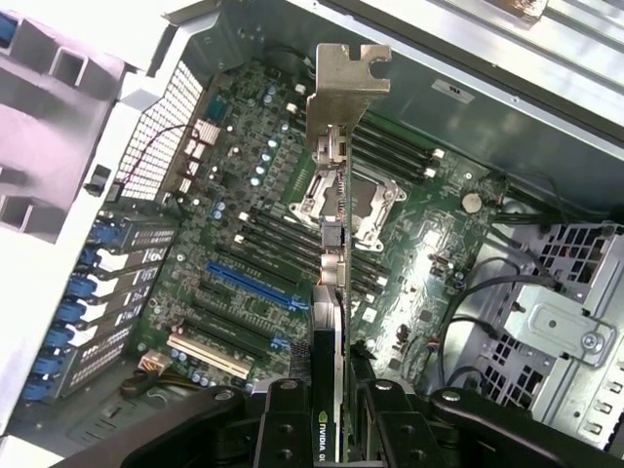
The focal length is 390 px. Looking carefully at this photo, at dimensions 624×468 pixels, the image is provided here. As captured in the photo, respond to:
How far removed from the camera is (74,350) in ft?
0.918

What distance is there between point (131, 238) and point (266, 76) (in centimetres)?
20.8

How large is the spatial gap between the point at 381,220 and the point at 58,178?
1.109 ft

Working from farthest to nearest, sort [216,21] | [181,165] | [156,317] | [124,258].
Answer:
1. [156,317]
2. [181,165]
3. [124,258]
4. [216,21]

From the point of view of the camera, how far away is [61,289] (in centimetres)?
23.6

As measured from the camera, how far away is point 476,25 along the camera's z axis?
15.98 inches

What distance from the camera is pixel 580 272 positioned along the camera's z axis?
32.8 cm

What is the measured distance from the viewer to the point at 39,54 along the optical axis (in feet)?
1.254

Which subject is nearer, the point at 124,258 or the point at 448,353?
the point at 124,258

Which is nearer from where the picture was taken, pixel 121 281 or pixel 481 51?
pixel 121 281

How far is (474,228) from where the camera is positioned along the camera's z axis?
38.6cm

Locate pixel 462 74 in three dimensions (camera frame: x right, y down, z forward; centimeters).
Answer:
(9.3, -10.1, 23.5)

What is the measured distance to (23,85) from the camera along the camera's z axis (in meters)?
0.363

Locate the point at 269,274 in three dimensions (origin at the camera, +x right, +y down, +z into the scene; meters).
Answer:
(-0.041, 0.036, 0.380)

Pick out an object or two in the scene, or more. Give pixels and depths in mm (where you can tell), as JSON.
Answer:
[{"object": "gpu", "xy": [332, 243]}, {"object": "motherboard", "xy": [253, 195], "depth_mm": 383}]

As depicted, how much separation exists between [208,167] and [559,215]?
359mm

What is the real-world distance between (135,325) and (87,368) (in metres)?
0.078

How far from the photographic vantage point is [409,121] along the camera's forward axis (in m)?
0.362
